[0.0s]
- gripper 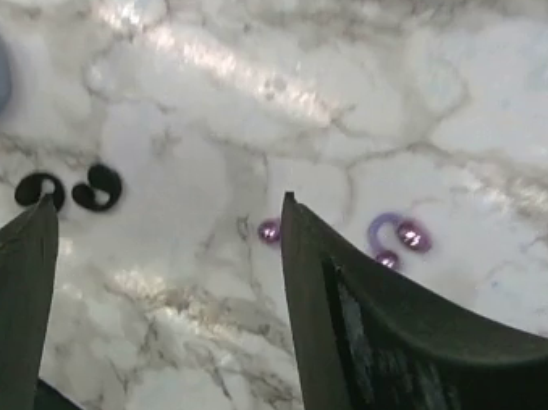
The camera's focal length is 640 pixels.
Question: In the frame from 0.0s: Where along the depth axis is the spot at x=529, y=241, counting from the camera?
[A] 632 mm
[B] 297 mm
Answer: B

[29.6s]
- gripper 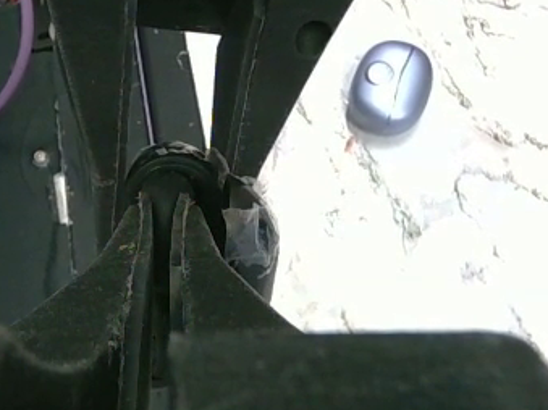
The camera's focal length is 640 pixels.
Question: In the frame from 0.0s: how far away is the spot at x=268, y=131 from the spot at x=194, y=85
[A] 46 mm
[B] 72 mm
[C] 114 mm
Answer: A

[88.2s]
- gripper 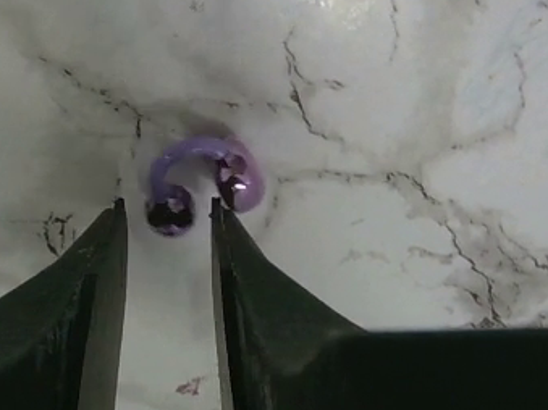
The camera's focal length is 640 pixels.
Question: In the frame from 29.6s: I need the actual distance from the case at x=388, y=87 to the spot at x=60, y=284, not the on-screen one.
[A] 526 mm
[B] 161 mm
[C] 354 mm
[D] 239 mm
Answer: D

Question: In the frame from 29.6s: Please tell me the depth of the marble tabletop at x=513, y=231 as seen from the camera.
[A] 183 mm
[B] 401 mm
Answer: B

